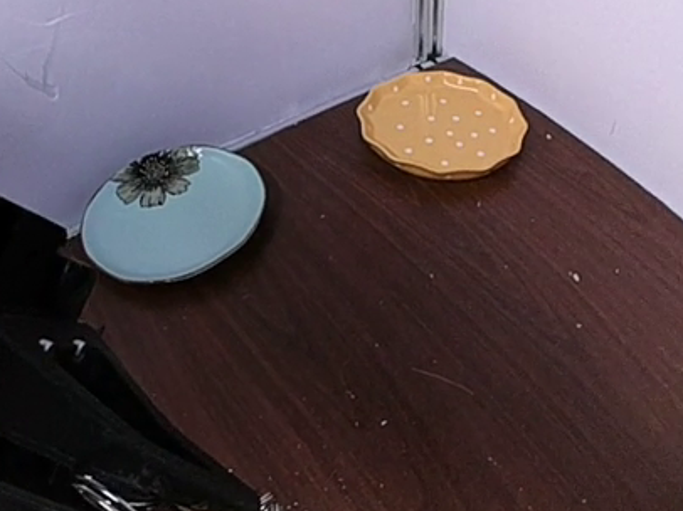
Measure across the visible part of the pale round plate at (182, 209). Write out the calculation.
Real size: about 19.5 cm
Edge pixels: (90, 256), (258, 172)
Size in the image = sqrt((258 - 90)^2 + (256 - 172)^2) = 188 px
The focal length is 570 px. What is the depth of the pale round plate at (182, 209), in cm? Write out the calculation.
Distance from the camera = focal length * real size / size in the image = 570 * 19.5 / 188 = 59.1 cm
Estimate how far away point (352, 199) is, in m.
0.58
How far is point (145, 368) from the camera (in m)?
0.49
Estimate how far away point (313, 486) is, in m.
0.42
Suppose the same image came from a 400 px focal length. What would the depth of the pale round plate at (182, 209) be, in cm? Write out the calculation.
Distance from the camera = focal length * real size / size in the image = 400 * 19.5 / 188 = 41.5 cm
